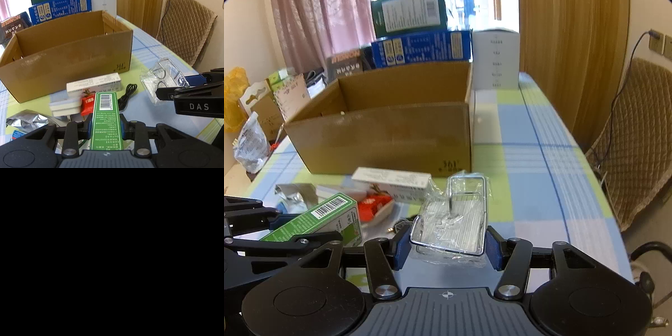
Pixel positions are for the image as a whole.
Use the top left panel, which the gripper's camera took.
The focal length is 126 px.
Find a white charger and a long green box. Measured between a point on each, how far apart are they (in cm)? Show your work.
White charger: pixel (64, 107), depth ≈ 21.7 cm
Long green box: pixel (106, 113), depth ≈ 12.9 cm
Offset across the image ≈ 7.8 cm
Depth offset = 21.7 - 12.9 = 8.8 cm
Total distance = sqrt(offset across the image^2 + depth offset^2) = sqrt(7.8^2 + 8.8^2) = 11.8 cm
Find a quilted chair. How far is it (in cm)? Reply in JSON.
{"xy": [185, 28], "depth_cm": 66.7}
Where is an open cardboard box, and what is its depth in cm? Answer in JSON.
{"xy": [69, 65], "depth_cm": 26.6}
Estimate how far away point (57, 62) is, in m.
0.247
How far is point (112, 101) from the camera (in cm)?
14.5
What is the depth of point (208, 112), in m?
0.079
